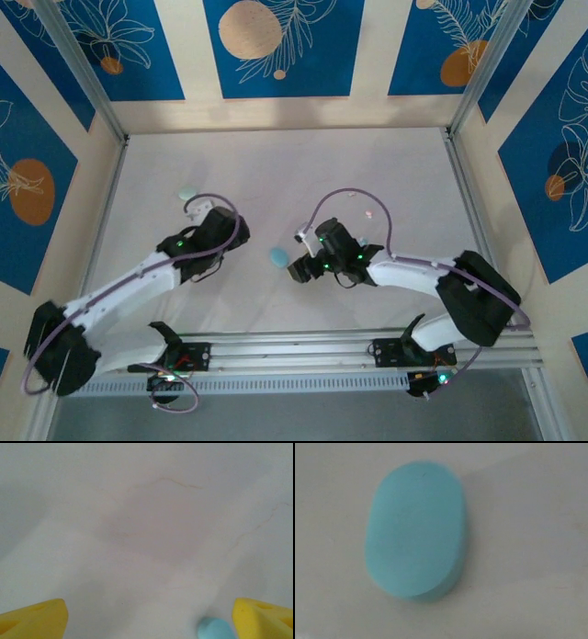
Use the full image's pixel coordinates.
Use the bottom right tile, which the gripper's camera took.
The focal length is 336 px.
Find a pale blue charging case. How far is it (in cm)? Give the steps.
Pixel: (415, 529)
Endpoints: (410, 599), (424, 460)
Size in pixels = sqrt((424 - 410)^2 + (599 - 460)^2) = 140 px
Physical size: about 6.0 cm
Distance = focal length * physical size / size in pixels = 336 * 6.0 / 140 = 14.4 cm
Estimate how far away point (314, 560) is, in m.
0.170
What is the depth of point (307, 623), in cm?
16.2
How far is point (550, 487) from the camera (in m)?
0.151
